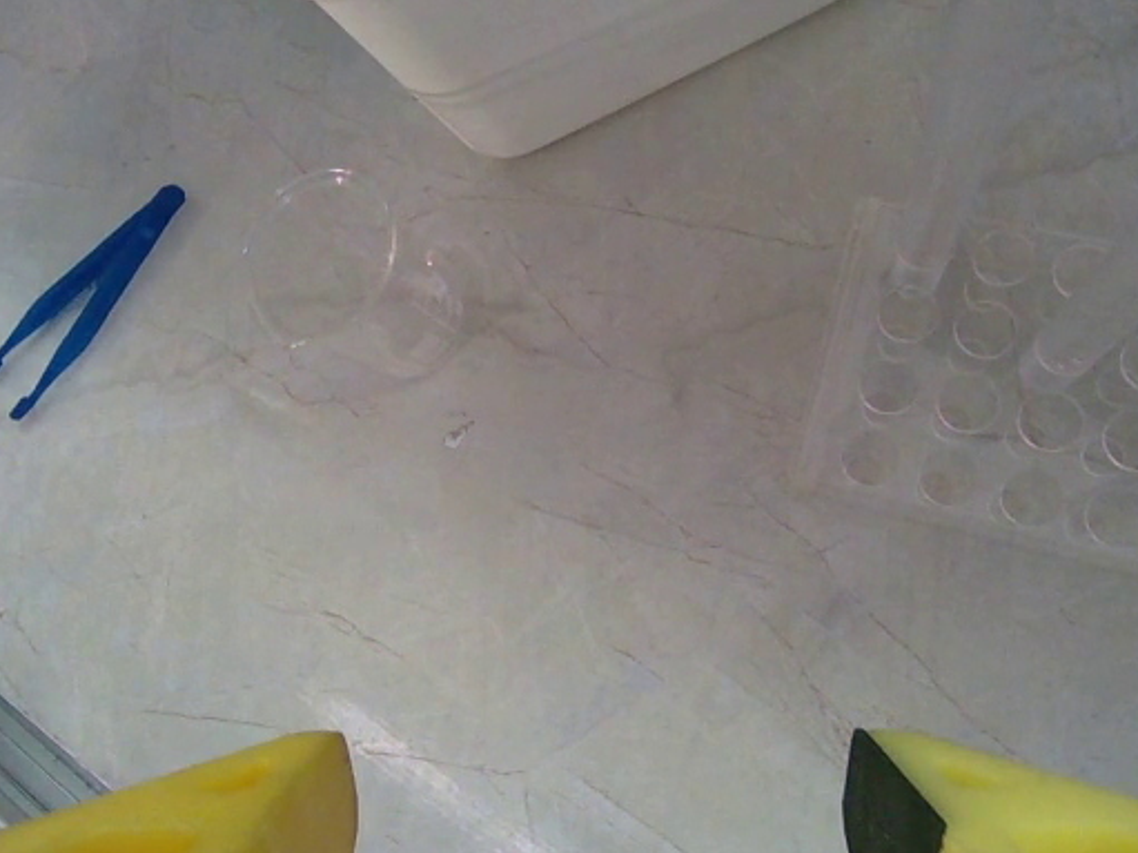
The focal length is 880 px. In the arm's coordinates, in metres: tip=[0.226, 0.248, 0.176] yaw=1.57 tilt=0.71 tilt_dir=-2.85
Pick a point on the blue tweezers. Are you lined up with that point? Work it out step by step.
Blue tweezers: pixel (116, 263)
Spot straight below the gripper: (735, 689)
Gap right in the picture ≈ -0.224 m
Gap up in the picture ≈ 0.153 m
Picture right, in the arm's axes = (cos(yaw), sin(yaw)) = (cos(1.57), sin(1.57)) = (0.001, 1.000)
Picture up, in the arm's axes = (-sin(yaw), cos(yaw)) = (-1.000, 0.001)
Move = gap right · picture right + gap up · picture up = -0.224 · (0.001, 1.000) + 0.153 · (-1.000, 0.001) = (-0.153, -0.224) m
Goal = tip + move = (0.226, 0.248) + (-0.153, -0.224) = (0.073, 0.024) m
Distance to move = √((-0.153)² + (-0.224)²) = 0.271 m
Lined up (within 0.02 m)? 0.271 ≥ 0.02, so no
